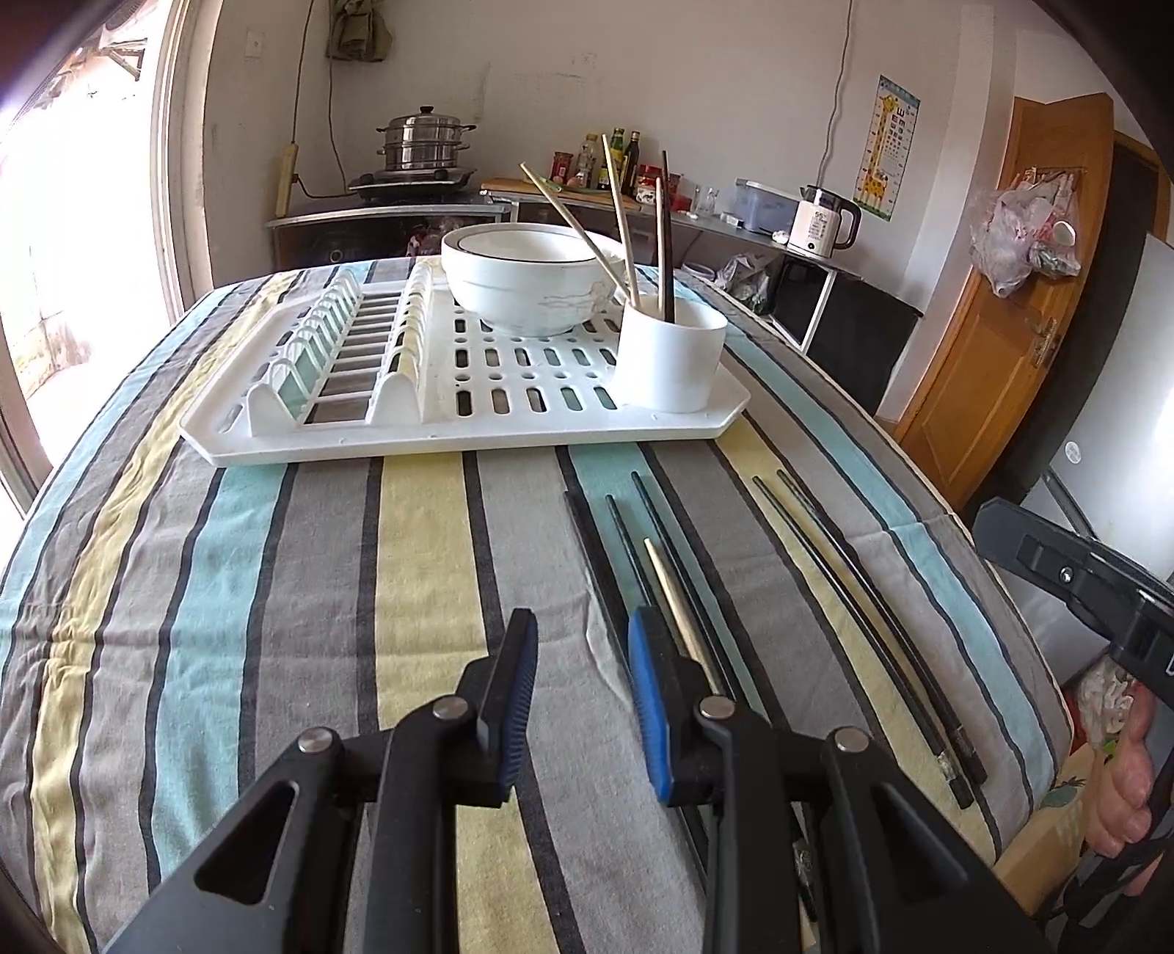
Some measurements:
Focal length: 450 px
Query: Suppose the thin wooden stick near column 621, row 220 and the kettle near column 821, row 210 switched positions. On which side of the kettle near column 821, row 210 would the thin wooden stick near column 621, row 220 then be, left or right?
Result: right
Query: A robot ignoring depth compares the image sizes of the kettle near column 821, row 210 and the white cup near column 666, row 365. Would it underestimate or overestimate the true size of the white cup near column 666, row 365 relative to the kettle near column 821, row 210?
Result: overestimate
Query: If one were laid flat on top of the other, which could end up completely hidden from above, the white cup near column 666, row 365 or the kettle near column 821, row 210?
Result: the white cup
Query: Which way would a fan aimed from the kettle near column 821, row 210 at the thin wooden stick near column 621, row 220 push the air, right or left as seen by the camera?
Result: left
